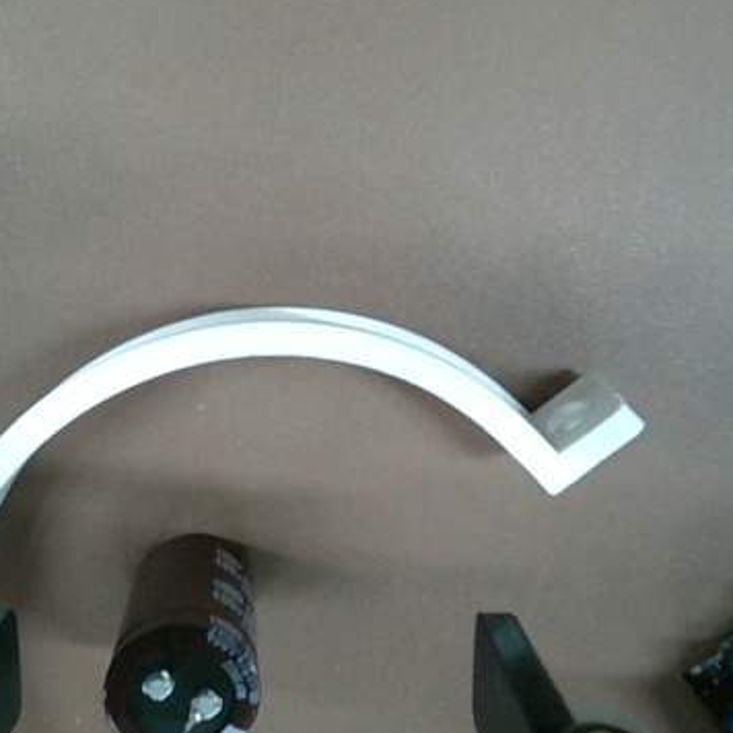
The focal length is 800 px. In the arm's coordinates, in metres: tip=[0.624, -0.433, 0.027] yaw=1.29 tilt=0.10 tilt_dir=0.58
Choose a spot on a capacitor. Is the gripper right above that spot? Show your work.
Capacitor: at (188, 651)
Spot straight below the gripper: (246, 662)
Gap right in the image ~ -0.010 m
Gap up in the image ~ 0.011 m
Image right, in the arm's axes = (cos(yaw), sin(yaw)) = (cos(1.29), sin(1.29)) = (0.277, 0.961)
Image up, in the arm's axes = (-sin(yaw), cos(yaw)) = (-0.961, 0.277)
Move = gap right * image right + gap up * image up = -0.010 * (0.277, 0.961) + 0.011 * (-0.961, 0.277) = (-0.013, -0.007) m
New position = tip + move = (0.624, -0.433) + (-0.013, -0.007) = (0.611, -0.440) m
Length of the move = sqrt((-0.013)**2 + (-0.007)**2) = 0.015 m
Lined up (within 0.02 m)? 0.015 < 0.02, so yes
